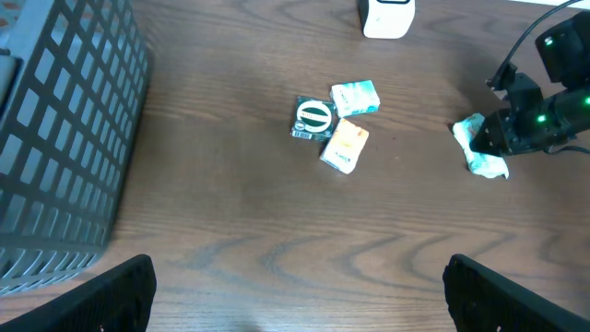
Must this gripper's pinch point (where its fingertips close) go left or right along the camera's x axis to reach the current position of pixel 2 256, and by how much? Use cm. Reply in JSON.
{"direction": "left", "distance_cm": 20.7}

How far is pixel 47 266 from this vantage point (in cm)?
27.2

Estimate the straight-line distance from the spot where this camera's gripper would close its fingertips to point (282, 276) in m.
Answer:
0.34

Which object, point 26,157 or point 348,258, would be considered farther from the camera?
point 348,258

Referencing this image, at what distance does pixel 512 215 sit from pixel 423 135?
7.70 inches

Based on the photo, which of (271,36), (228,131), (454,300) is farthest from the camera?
(271,36)

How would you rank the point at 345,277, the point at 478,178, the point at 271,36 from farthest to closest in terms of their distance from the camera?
the point at 271,36
the point at 478,178
the point at 345,277

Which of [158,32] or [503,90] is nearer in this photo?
[503,90]

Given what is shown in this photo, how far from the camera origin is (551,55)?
14.17 inches

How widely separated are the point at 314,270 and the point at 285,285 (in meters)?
0.05

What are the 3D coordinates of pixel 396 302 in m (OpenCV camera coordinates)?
(0.141, 0.194, 0.424)

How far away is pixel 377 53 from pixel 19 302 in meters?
0.66

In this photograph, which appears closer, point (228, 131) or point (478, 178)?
point (228, 131)

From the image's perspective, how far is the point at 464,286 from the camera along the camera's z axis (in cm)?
8.4

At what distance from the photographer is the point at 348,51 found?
56.4 centimetres

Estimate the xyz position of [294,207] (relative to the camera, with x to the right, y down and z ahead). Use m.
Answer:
(-0.005, 0.060, 0.450)

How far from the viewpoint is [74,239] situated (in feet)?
0.99

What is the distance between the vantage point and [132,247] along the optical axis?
0.40 metres

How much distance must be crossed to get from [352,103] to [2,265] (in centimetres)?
44.4

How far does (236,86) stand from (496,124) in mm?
407

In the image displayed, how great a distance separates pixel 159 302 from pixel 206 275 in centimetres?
6.6

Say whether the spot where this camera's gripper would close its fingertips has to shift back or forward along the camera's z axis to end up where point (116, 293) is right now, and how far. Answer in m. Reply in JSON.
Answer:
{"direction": "back", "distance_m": 0.019}

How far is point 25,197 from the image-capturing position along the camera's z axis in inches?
8.75

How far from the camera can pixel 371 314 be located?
0.41 meters

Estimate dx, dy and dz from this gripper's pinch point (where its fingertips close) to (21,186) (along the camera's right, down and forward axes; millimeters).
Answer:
(-200, -19, 120)

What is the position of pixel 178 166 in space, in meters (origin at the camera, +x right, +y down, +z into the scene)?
(-0.178, 0.000, 0.447)

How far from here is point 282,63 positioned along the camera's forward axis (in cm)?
53.4
